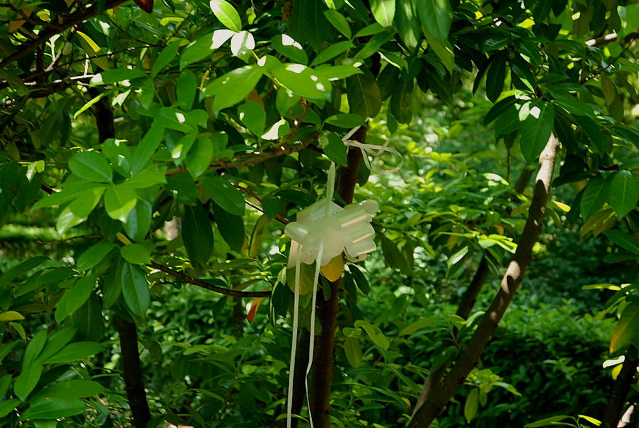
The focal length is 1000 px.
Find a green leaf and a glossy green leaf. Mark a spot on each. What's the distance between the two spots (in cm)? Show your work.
Green leaf: at (70, 390), depth ≈ 144.0 cm
Glossy green leaf: at (54, 408), depth ≈ 140.0 cm
Gap in the image plane ≈ 2.4 cm
Depth gap = 144.0 − 140.0 = 4.0 cm
Straight-line distance = √(gap in the image plane² + depth gap²) = √(2.4² + 4.0²) = 4.7 cm
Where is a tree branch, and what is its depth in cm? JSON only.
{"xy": [208, 285], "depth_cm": 185.8}
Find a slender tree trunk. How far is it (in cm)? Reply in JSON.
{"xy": [468, 301], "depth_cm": 287.8}
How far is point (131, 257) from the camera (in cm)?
138.2
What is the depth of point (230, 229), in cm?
161.1
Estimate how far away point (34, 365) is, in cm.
143.9
